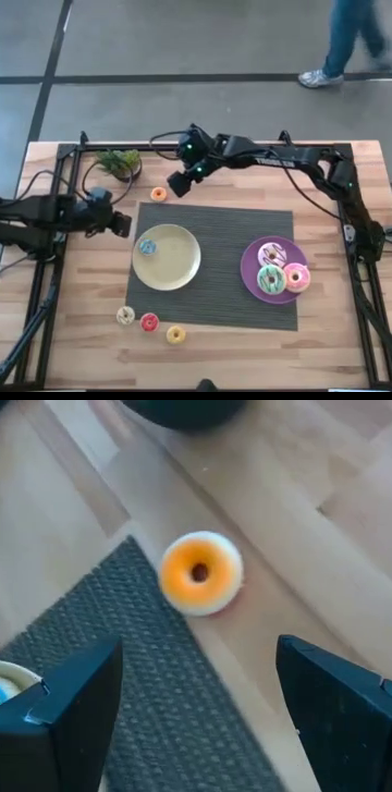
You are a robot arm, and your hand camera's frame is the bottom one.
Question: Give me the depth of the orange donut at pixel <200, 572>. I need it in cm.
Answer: Estimated at 20.6 centimetres.

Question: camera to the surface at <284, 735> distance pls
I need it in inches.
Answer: It's 7.4 inches away.

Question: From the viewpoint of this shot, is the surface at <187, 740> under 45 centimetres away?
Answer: Yes

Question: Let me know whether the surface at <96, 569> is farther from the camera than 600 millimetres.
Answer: No

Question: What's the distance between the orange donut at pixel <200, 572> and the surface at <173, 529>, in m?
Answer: About 0.047 metres.

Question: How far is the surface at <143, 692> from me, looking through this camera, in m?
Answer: About 0.221 metres from the camera.

